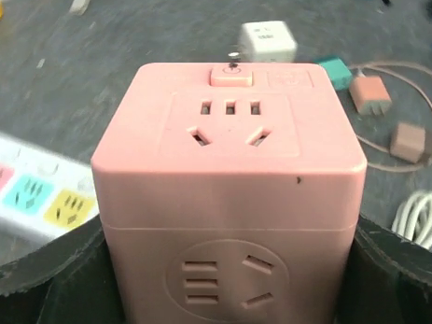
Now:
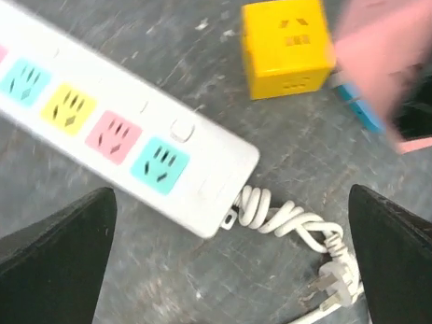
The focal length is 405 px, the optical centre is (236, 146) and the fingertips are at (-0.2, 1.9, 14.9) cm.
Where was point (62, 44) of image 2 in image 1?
[59, 161]
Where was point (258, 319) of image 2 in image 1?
out of view
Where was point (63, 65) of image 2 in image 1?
[63, 176]
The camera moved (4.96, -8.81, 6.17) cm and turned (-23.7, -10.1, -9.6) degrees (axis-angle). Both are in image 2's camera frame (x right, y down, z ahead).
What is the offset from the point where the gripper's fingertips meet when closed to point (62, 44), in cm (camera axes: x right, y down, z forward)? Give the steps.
In image 1: (59, 161)
Lens distortion: small
Corrected for the turn = (59, 161) rotated by (23.7, 10.1, 9.6) degrees = (142, -35)
Disparity in x = 142 - 62 = 80 px
Pixels from centre = 142 - 236 = -94 px
Depth = (focal length × move right - pixels from centre × move ahead) / disparity = (405 × 4.96 - (-94) × 6.17) / 80 = (2008.8 - (-579.98)) / 80 = 2588.78 / 80 = 32.4 cm
Right of the camera = (x - centre x) × depth / focal length = (62 - 236) × 32.4 / 405 = -13.9 cm
Down from the camera = (y - centre y) × depth / focal length = (44 - 146) × 32.4 / 405 = -8.2 cm
From the fingertips = (right, down, depth) - fingertips = (-13.9, -8.2, 32.4) - (-0.2, 1.9, 14.9) = (-13.7, -10.1, 17.5) cm
Between the fingers? no
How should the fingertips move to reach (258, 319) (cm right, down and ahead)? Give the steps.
In image 1: out of view, so can't triangulate
Estimated depth ≈ 30.8 cm
Right of the camera ≈ 1.8 cm
Down from the camera ≈ 13.3 cm
From the fingertips = (right, down, depth) - fingertips = (1.8, 13.3, 30.8) - (-0.2, 1.9, 14.9) = (2.0, 11.4, 15.9) cm
Between the fingers? no
